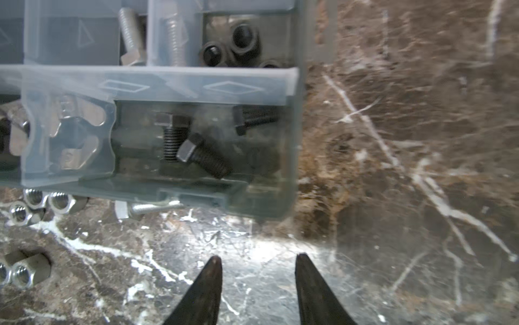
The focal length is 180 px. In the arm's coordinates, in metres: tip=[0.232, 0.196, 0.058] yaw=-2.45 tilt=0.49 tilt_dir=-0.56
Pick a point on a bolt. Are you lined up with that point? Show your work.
Bolt: pixel (193, 152)
Spot straight below the gripper: (267, 229)
Offset right in the image: about -0.048 m
Offset up in the image: about 0.055 m
Image right, in the arm's axes = (cos(yaw), sin(yaw)) = (cos(-2.45), sin(-2.45)) = (-0.770, -0.638)
Image up, in the arm's axes = (-sin(yaw), cos(yaw)) = (0.638, -0.770)
Move = offset right * image right + offset up * image up = -0.048 * (-0.770, -0.638) + 0.055 * (0.638, -0.770) = (0.072, -0.012) m
New position = tip + move = (0.232, 0.196) + (0.072, -0.012) = (0.304, 0.184) m
Distance to move = sqrt(0.072^2 + (-0.012)^2) = 0.073 m
Lined up (within 0.02 m)? 0.073 >= 0.02, so no
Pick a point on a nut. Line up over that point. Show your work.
Nut: pixel (65, 203)
Spot straight below the gripper: (267, 229)
Offset right in the image: about -0.174 m
Offset up in the image: about 0.016 m
Image right, in the arm's axes = (cos(yaw), sin(yaw)) = (cos(-2.45), sin(-2.45)) = (-0.770, -0.638)
Image up, in the arm's axes = (-sin(yaw), cos(yaw)) = (0.638, -0.770)
Move = offset right * image right + offset up * image up = -0.174 * (-0.770, -0.638) + 0.016 * (0.638, -0.770) = (0.144, 0.099) m
New position = tip + move = (0.232, 0.196) + (0.144, 0.099) = (0.376, 0.295) m
Distance to move = sqrt(0.144^2 + 0.099^2) = 0.175 m
Already lined up (within 0.02 m)? 0.175 >= 0.02, so no
